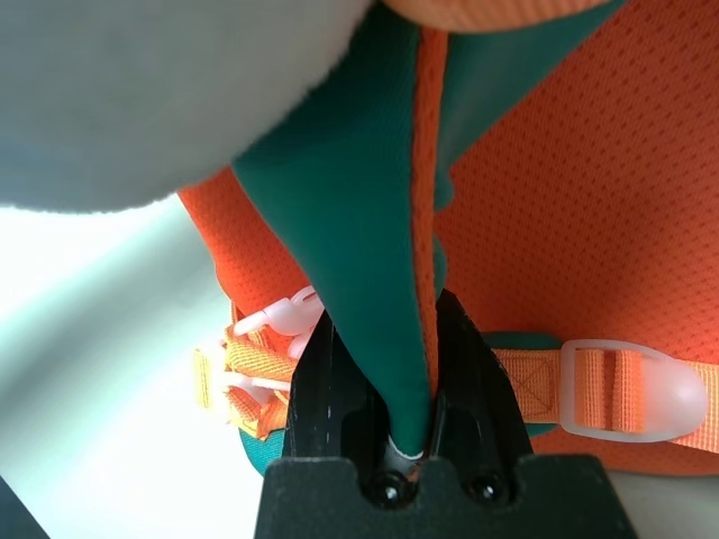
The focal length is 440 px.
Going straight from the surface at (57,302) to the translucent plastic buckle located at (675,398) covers 39.0 centimetres.
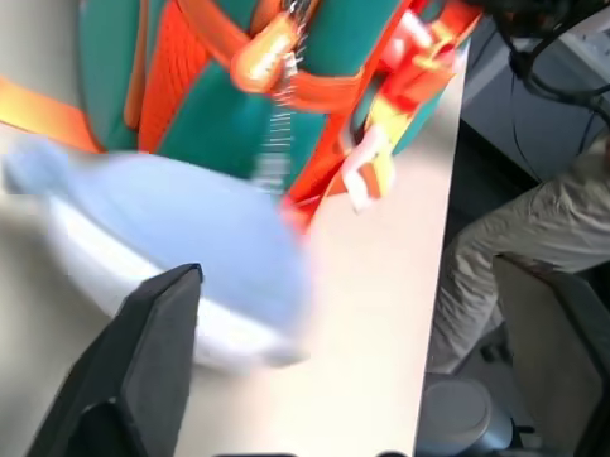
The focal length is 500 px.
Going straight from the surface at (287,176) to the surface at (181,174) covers 4.5 centimetres.
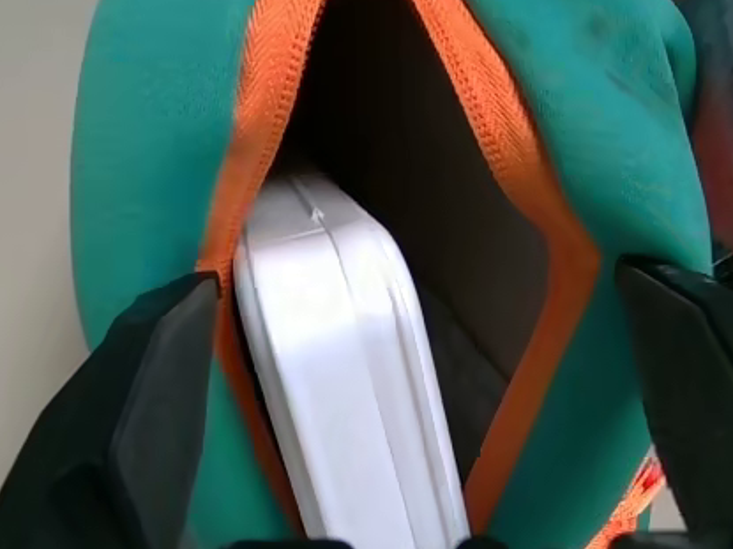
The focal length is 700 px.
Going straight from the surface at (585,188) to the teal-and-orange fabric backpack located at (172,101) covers 7.2 centimetres.
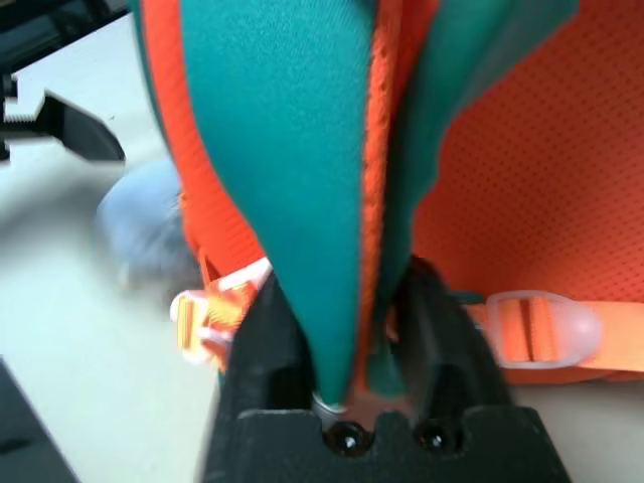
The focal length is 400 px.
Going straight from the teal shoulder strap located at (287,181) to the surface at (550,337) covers 12.0 centimetres.
